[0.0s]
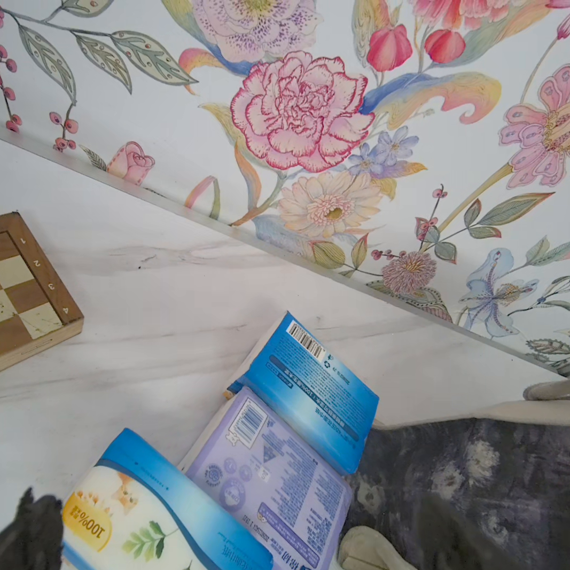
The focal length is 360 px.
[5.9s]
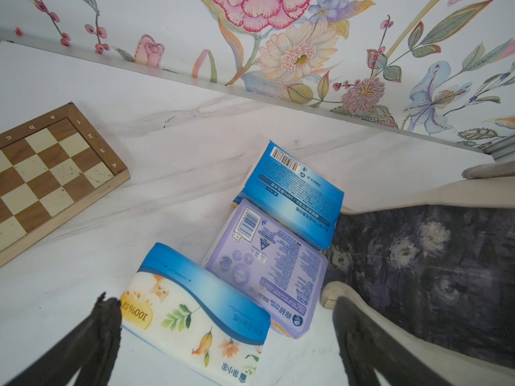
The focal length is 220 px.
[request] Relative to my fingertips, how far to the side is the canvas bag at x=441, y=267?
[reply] Right: 0.209 m
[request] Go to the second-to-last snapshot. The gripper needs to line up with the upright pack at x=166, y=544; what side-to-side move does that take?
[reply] Left: 0.045 m
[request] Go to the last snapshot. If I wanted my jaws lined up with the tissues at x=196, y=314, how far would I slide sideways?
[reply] Left: 0.028 m
